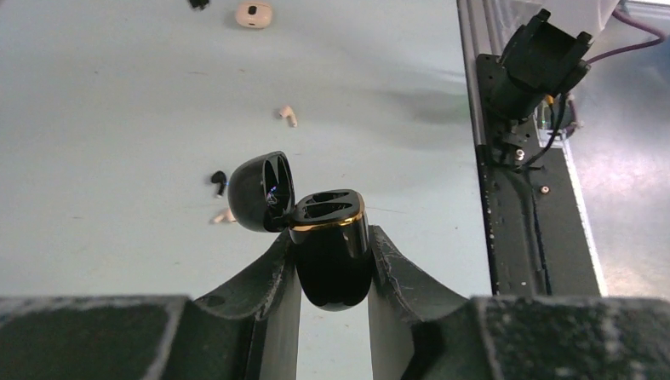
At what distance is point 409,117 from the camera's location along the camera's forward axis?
0.505 metres

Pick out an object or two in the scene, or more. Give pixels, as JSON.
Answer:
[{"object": "open charging case", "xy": [330, 276]}]

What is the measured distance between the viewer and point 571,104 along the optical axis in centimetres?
52.3

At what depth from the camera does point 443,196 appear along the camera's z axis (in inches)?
17.75

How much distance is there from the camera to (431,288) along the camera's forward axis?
80 mm

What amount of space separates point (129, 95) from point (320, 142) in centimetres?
26.4

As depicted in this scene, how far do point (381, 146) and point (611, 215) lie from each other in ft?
0.992

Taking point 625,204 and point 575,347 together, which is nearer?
point 575,347

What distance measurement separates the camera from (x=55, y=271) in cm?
38.1

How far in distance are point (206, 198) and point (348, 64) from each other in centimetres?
28.3

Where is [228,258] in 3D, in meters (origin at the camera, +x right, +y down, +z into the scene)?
(-0.115, 0.074, 0.399)

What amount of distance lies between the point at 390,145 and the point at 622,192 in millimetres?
312

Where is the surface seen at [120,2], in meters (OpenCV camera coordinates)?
(-0.335, -0.293, 0.571)

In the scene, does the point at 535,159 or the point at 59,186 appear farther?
the point at 535,159

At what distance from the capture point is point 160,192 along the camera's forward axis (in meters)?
0.429

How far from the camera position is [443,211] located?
44.2 centimetres

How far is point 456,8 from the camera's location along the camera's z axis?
2.030 ft
